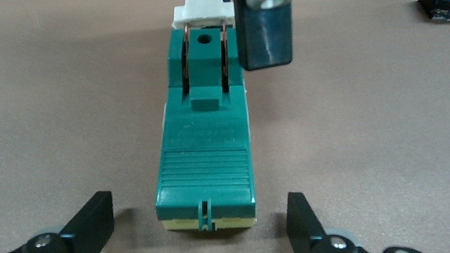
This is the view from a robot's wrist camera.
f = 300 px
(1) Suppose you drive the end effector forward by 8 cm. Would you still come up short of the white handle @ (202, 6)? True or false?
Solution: false
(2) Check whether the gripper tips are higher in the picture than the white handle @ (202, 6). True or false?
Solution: false
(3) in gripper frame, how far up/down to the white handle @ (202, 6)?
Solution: 11.7 cm up
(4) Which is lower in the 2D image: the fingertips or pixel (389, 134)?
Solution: the fingertips
